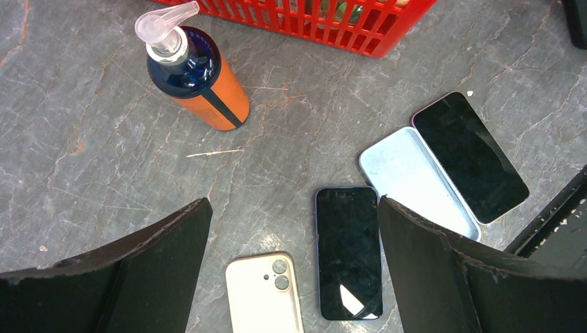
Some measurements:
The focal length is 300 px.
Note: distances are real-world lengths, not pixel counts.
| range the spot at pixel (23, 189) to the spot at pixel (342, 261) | 391 mm |
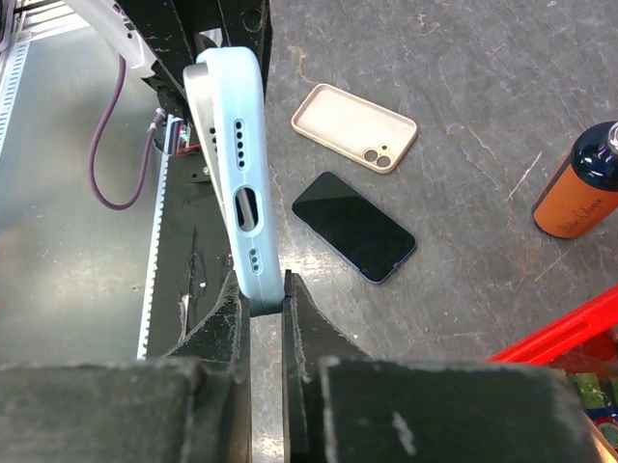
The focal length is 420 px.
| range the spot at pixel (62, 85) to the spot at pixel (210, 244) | 453 mm |
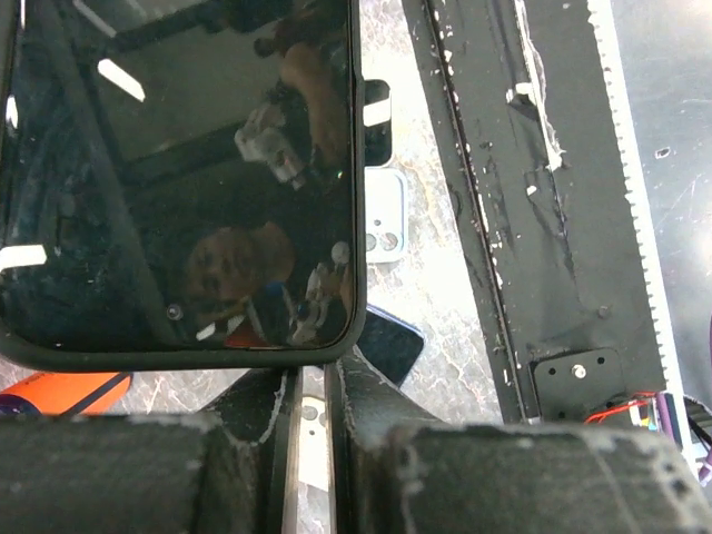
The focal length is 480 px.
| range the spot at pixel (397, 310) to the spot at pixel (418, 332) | 26 mm |
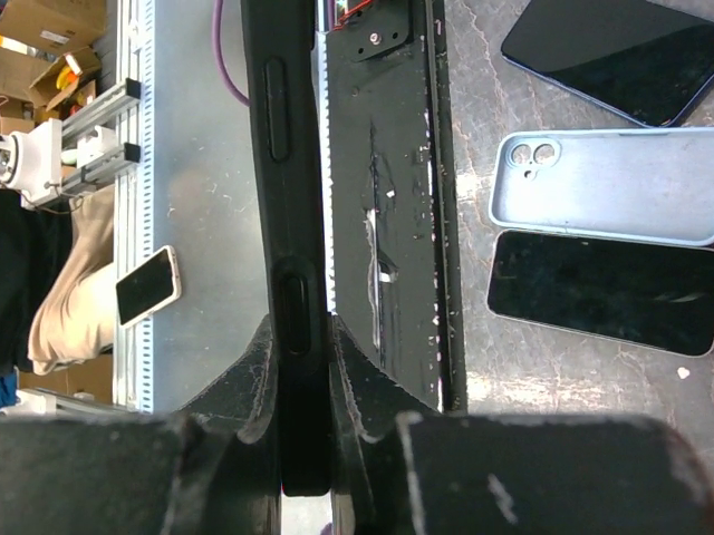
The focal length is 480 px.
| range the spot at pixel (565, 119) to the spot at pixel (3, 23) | 3023 mm |
